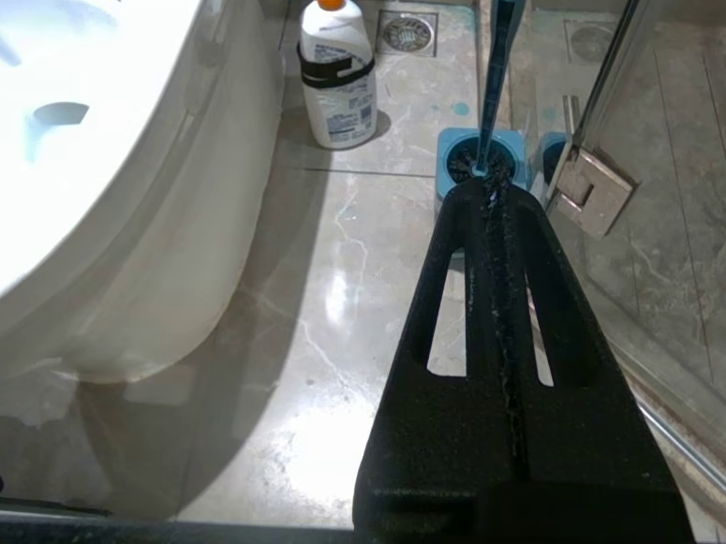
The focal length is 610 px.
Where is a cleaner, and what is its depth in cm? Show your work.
Location: (333, 48)
Opposite edges: (299, 65), (373, 57)
Apparent size = √((373 - 299)² + (65 - 57)²) = 74 px
True size ≈ 8.9 cm
Distance = focal length × true size / apparent size = 610 × 8.9 / 74 = 73.4 cm
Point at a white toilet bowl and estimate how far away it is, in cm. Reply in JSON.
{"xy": [41, 228], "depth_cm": 35.0}
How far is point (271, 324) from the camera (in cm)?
73.1
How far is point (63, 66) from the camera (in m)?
0.599
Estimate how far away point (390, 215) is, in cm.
80.0
